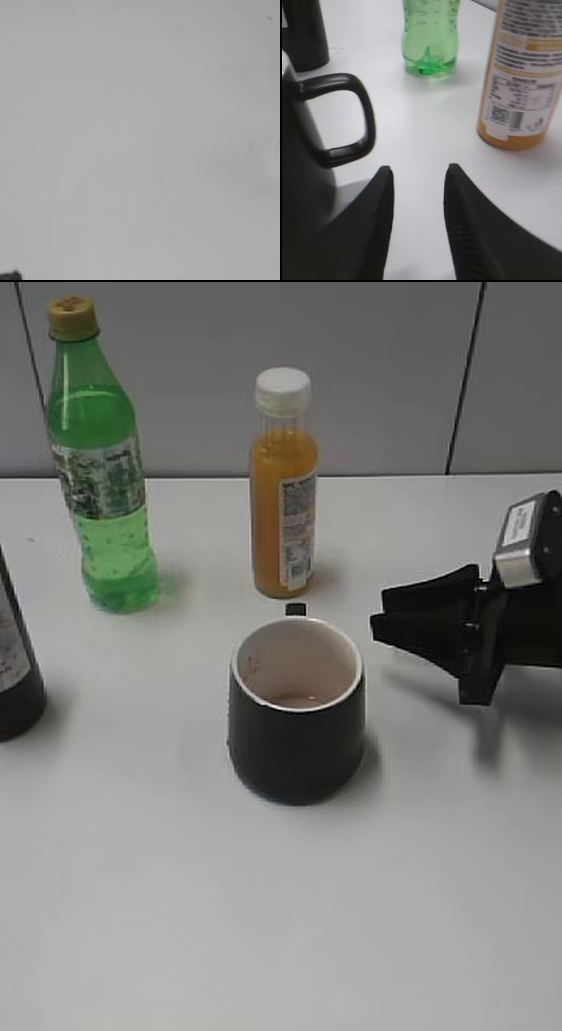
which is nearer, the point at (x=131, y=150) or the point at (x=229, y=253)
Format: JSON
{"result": "point at (x=229, y=253)"}
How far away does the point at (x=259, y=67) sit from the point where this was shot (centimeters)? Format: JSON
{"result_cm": 57.5}
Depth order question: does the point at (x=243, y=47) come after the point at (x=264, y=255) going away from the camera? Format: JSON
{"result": true}
